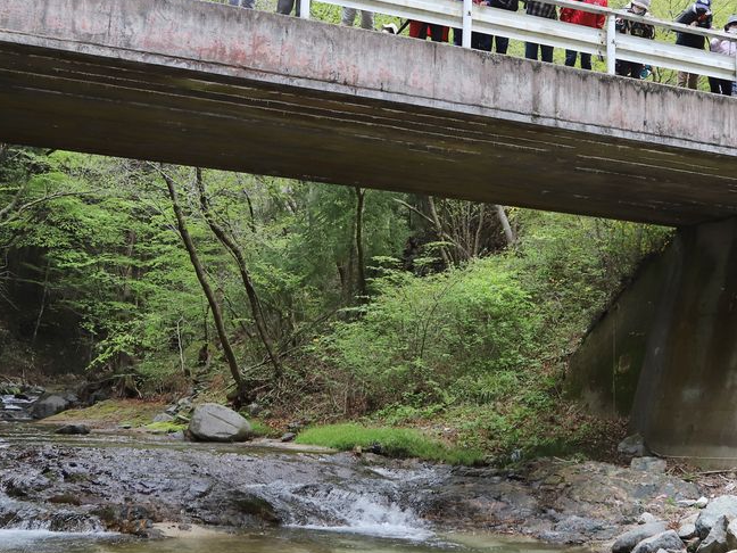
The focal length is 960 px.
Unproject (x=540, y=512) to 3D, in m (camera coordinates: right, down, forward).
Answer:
(2.32, 3.17, 13.16)

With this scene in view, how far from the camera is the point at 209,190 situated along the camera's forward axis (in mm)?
23484

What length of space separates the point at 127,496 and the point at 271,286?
45.8 feet

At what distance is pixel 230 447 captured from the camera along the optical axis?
57.6 feet

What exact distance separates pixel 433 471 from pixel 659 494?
14.4 ft

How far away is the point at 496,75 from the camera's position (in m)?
10.9

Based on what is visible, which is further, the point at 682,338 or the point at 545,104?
the point at 682,338

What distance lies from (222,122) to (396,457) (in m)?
8.20

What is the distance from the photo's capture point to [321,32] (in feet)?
33.4

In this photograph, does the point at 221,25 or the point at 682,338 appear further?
the point at 682,338

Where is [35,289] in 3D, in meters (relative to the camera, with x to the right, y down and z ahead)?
(-12.53, 0.48, 36.26)

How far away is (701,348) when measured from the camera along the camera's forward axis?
1579 cm

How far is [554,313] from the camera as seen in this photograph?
21368 mm

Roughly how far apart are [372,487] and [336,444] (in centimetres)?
490

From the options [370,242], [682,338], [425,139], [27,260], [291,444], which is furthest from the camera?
[27,260]

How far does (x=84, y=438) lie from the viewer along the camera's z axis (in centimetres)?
1872

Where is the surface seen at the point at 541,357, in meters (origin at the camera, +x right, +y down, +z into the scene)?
(3.66, 1.70, 20.43)

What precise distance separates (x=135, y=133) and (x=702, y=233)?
32.2 ft

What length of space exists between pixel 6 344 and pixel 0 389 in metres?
2.86

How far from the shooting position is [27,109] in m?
11.6

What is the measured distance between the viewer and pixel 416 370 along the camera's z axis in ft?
70.8

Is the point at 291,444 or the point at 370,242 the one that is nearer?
the point at 291,444

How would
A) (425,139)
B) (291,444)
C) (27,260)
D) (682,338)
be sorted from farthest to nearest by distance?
(27,260), (291,444), (682,338), (425,139)
